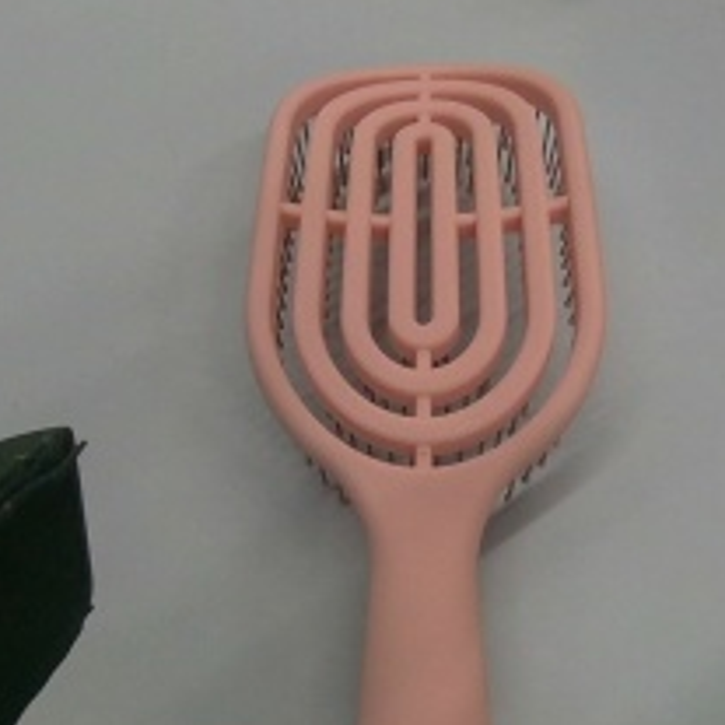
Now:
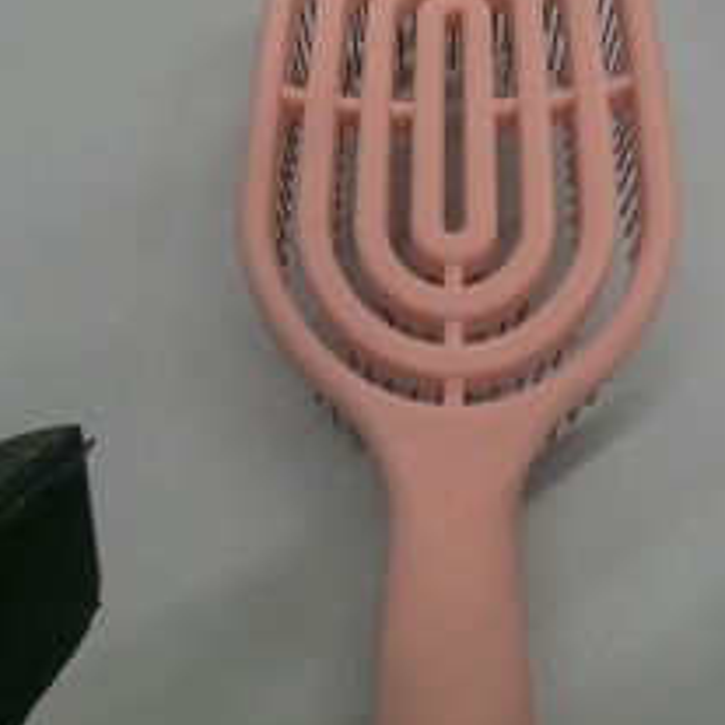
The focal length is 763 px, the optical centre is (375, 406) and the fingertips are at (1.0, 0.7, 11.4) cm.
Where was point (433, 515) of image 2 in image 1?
[406, 560]
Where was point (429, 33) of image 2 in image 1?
[403, 156]
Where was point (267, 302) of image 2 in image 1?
[268, 381]
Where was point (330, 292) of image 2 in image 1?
[320, 372]
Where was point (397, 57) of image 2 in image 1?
[377, 174]
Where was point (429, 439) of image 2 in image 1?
[403, 496]
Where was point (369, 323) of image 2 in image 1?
[352, 398]
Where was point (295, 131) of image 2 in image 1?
[292, 235]
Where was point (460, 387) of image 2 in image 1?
[429, 451]
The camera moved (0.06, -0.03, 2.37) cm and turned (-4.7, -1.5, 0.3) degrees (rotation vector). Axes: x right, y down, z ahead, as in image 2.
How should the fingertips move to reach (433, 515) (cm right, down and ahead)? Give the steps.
Same point in image 1: (406, 560)
Lens distortion: small, but the shift is too small to rely on once the turn is undone
Estimated depth ≈ 11.4 cm
Right of the camera = (x − centre x) × depth / focal length = (433 − 375) × 11.4 / 763 = 0.9 cm
Down from the camera = (y − centre y) × depth / focal length = (515 − 406) × 11.4 / 763 = 1.6 cm
Offset = (right, down, depth) − fingertips = (0.9, 1.6, 11.4) − (1.0, 0.7, 11.4) = (-0.1, 0.9, 0.0) cm
Between the fingers? yes
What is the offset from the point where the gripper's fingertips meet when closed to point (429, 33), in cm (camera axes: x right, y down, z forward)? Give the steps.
Same point in image 1: (403, 156)
Lens distortion: small
Corrected for the turn = (403, 156) rotated by (4.7, 1.5, -0.3) degrees = (423, 84)
Disparity in y = 84 − 33 = 51 px
Pixels from centre = 84 − 406 = -322 px
Depth = (focal length × move down − pixels from centre × move ahead) / disparity = (763 × (-0.03) − (-322) × 2.37) / 51 = (-22.89 − (-763.14)) / 51 = 740.25 / 51 = 14.5 cm
Right of the camera = (x − centre x) × depth / focal length = (429 − 375) × 14.5 / 763 = 1.0 cm
Down from the camera = (y − centre y) × depth / focal length = (33 − 406) × 14.5 / 763 = -7.1 cm
Offset = (right, down, depth) − fingertips = (1.0, -7.1, 14.5) − (1.0, 0.7, 11.4) = (0.0, -7.8, 3.1) cm
Between the fingers? no
